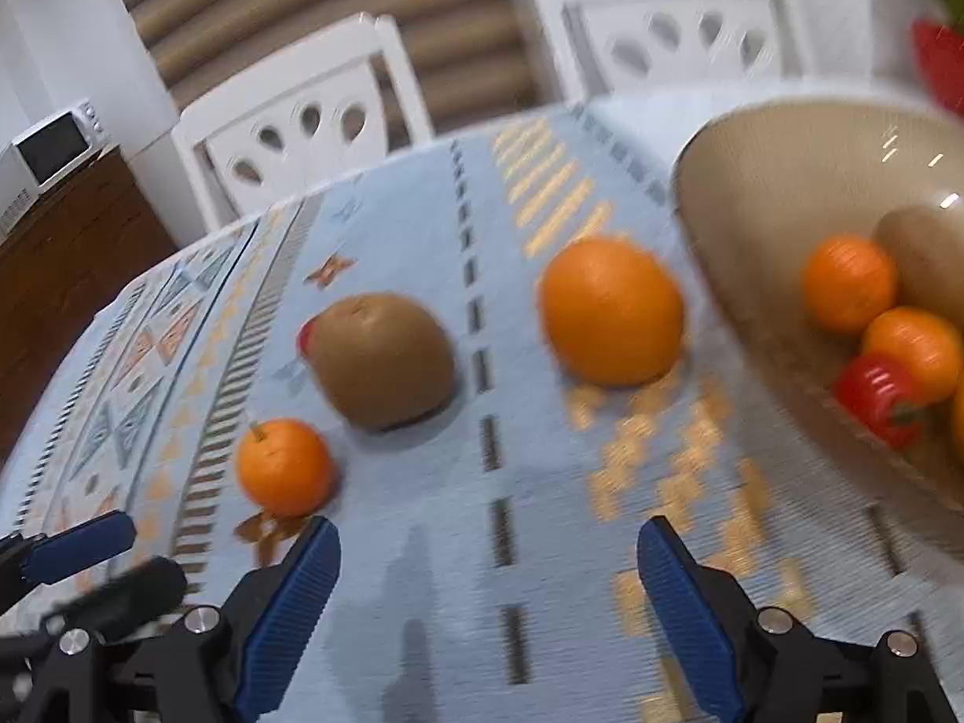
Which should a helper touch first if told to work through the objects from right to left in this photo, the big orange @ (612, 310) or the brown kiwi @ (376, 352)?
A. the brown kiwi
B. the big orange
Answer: B
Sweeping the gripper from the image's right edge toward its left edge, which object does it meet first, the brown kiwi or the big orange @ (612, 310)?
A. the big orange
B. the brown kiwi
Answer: A
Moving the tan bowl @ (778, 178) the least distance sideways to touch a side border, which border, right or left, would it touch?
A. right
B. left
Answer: A
